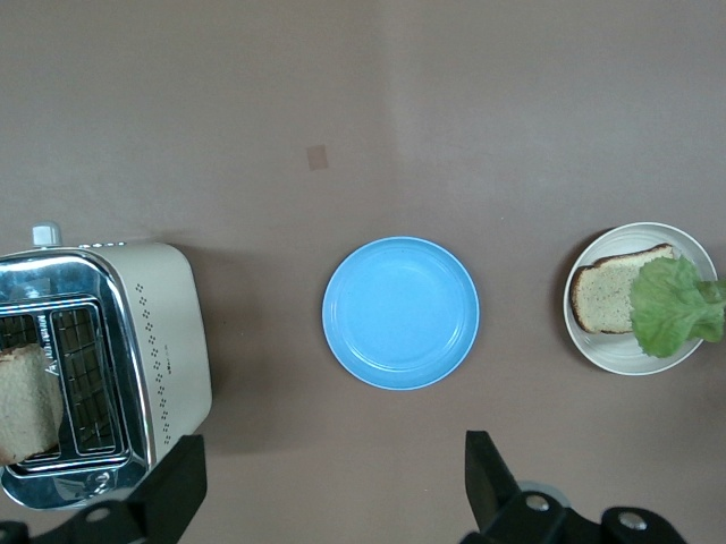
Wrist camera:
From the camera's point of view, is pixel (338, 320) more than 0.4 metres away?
yes

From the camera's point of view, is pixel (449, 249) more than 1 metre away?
no

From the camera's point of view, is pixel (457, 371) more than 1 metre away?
no

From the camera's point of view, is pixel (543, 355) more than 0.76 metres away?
no

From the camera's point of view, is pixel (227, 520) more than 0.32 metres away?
yes

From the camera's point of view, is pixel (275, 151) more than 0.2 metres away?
yes

